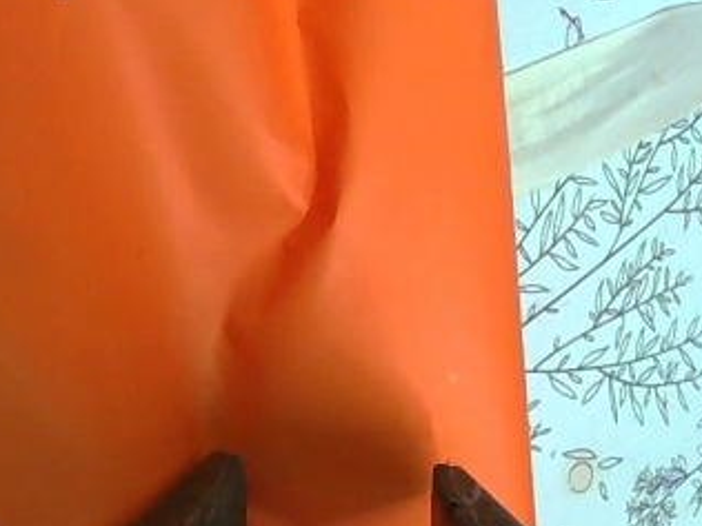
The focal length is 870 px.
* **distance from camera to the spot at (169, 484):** 135 millimetres
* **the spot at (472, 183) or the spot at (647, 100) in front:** the spot at (472, 183)
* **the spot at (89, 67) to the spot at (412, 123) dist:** 55 millimetres
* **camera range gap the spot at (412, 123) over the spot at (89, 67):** 28 millimetres
